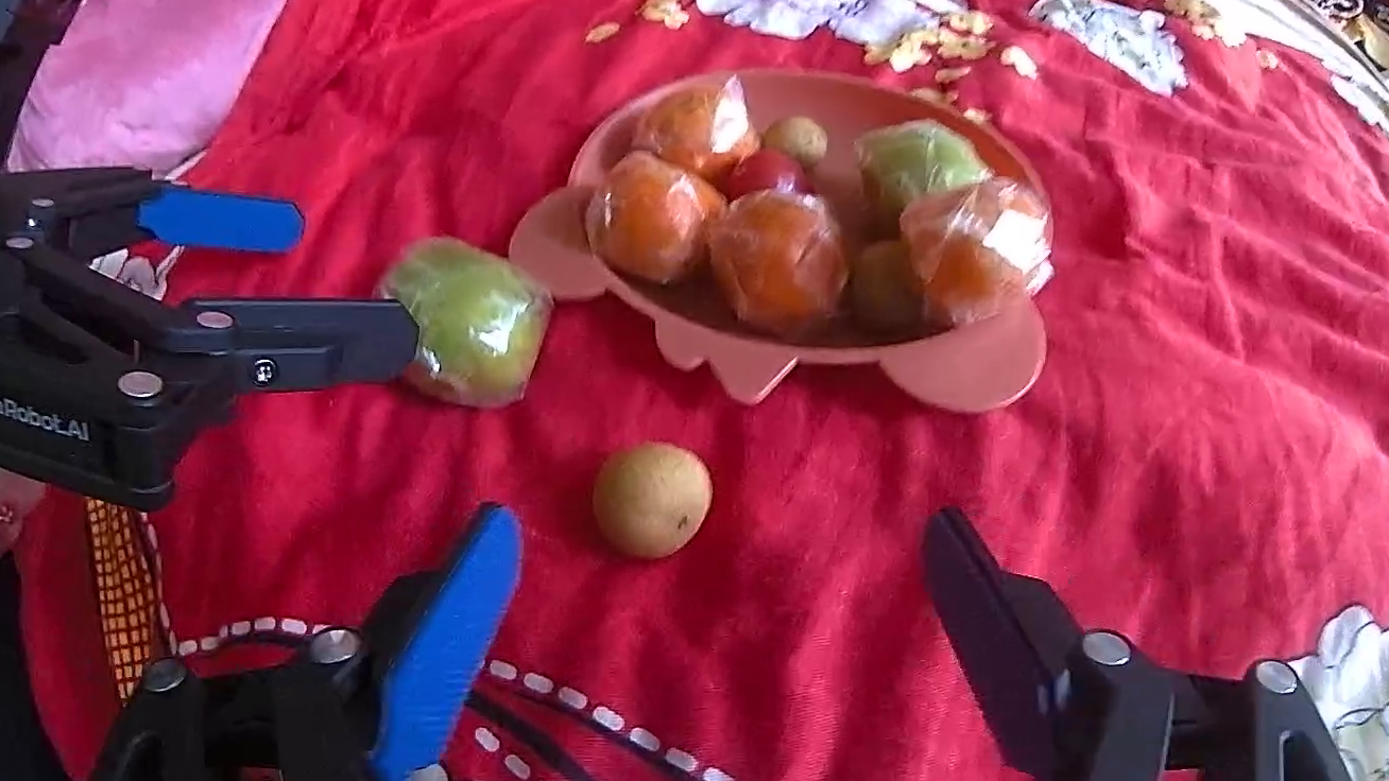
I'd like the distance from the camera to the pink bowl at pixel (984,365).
15.6 cm
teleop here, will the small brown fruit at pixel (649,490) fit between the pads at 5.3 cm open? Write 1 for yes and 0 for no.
1
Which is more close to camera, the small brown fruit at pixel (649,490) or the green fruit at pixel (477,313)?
The small brown fruit
